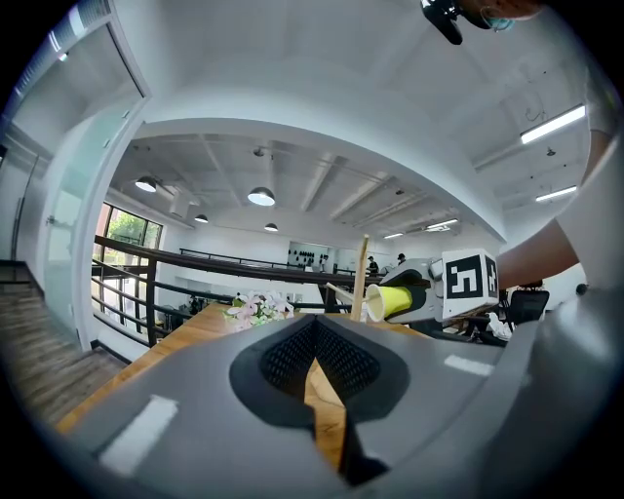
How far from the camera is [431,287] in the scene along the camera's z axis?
0.192m

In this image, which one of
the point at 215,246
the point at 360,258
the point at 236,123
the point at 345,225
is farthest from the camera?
the point at 345,225

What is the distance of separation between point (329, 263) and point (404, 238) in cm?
402.4

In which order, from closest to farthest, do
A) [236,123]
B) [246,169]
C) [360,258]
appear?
1. [360,258]
2. [236,123]
3. [246,169]

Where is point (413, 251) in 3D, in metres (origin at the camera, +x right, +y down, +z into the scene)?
(4.653, 0.317, 6.062)

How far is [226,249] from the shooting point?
6028mm

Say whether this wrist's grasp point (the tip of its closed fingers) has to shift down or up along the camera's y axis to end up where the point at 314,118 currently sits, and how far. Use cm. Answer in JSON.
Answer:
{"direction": "up", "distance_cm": 120.1}

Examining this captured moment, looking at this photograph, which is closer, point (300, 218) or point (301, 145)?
point (301, 145)

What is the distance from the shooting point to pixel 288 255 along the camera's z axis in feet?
22.360

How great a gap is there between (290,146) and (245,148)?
1.082m

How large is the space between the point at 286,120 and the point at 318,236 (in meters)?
6.146

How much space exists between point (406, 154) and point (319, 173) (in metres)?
2.978

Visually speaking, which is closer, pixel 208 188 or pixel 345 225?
pixel 208 188

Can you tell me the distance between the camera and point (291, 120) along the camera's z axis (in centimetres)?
102.1

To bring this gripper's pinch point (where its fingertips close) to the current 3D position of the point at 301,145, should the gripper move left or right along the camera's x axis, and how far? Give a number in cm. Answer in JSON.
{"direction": "left", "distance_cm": 12.1}

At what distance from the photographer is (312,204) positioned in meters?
5.982

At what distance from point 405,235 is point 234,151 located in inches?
301.86

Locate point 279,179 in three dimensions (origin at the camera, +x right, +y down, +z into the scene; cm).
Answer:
(-109.0, -207.0, 434.8)

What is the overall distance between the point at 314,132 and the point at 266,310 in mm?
1332

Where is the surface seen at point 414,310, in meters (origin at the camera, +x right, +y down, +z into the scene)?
(0.168, 0.109, 0.204)

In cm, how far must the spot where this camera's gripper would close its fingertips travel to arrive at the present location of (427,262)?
21.2

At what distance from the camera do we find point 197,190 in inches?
180.72

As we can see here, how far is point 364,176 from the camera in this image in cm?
363.6

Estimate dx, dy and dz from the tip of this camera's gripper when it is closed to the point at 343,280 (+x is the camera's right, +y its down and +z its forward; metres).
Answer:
(0.207, 0.200, 0.918)

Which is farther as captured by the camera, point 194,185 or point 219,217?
point 219,217

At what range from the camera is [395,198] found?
435.3 centimetres

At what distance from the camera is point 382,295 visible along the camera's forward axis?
23.6 cm
